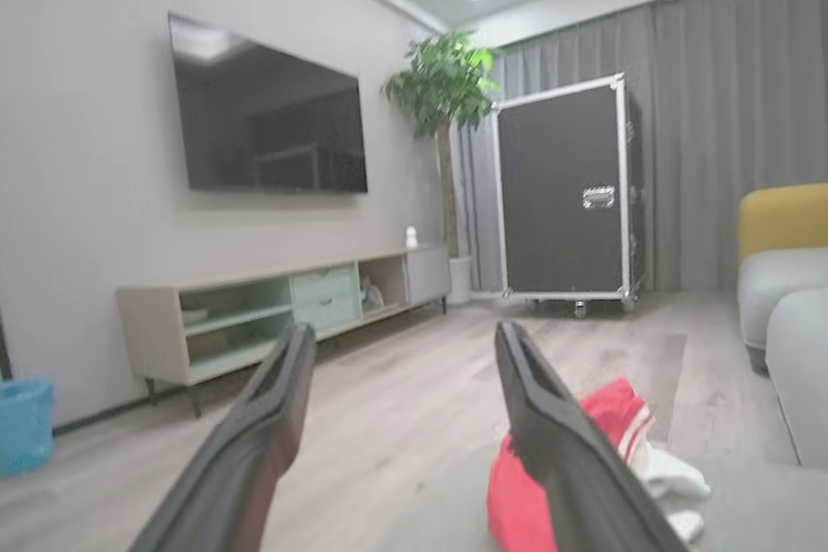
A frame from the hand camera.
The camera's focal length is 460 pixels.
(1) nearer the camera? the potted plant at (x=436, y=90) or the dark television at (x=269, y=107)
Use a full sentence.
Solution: Comparing the potted plant at (x=436, y=90) with the dark television at (x=269, y=107), the nearer to the camera is the dark television.
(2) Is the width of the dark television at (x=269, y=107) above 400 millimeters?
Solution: yes
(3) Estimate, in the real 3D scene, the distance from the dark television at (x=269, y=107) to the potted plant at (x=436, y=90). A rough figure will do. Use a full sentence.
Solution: Going straight from the dark television at (x=269, y=107) to the potted plant at (x=436, y=90) covers 139 centimeters.
